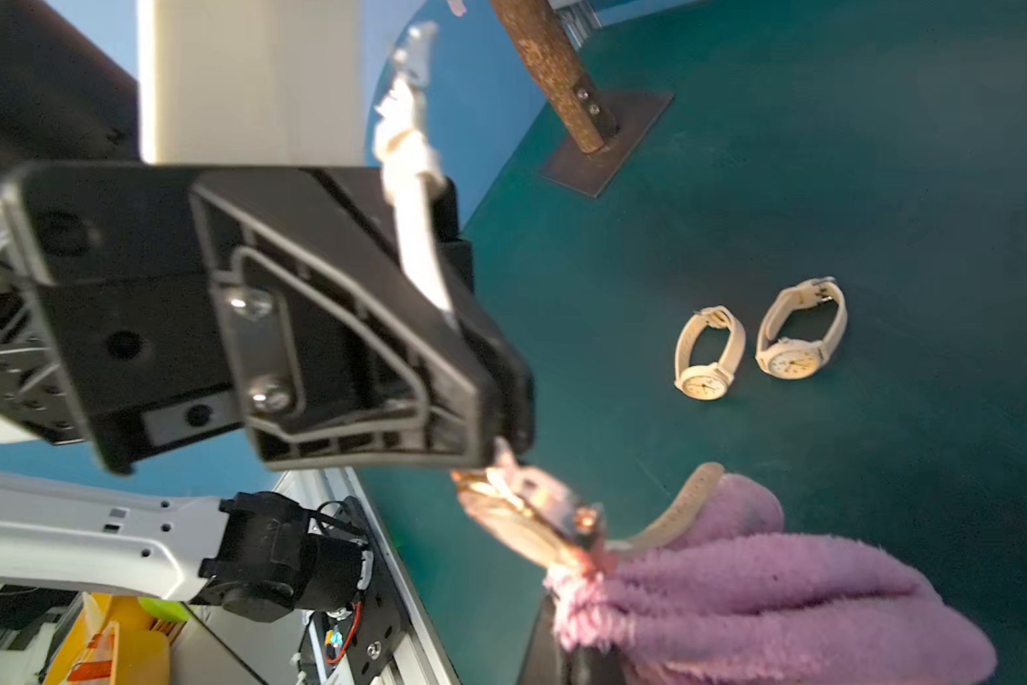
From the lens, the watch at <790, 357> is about 288 mm away.
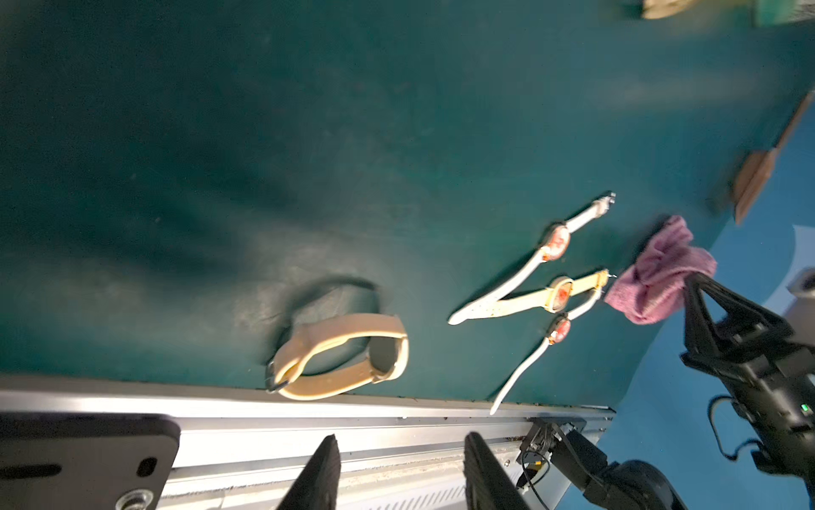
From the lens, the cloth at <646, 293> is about 335 mm away.
